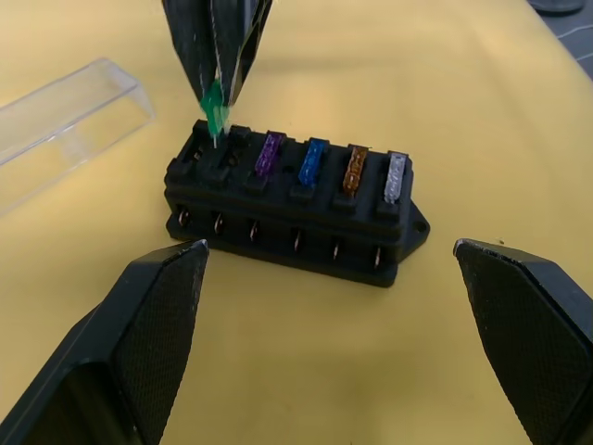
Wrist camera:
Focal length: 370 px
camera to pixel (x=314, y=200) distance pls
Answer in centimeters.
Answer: 14.1
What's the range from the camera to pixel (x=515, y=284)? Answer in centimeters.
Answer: 7.4
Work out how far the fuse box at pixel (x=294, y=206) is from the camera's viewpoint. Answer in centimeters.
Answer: 14.0
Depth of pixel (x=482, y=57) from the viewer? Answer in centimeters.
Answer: 24.0
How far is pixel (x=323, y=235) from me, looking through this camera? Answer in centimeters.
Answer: 14.6
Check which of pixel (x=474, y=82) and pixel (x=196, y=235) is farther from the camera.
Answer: pixel (x=474, y=82)
